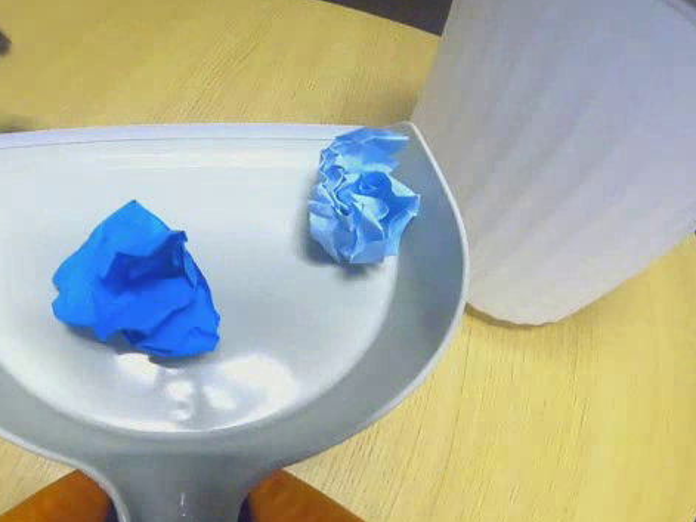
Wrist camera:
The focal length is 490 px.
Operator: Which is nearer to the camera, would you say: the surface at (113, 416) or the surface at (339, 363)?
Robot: the surface at (113, 416)
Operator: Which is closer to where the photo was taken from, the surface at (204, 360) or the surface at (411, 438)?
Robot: the surface at (204, 360)
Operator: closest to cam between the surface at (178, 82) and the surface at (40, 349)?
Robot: the surface at (40, 349)
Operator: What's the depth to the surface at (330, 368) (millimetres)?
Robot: about 162 mm
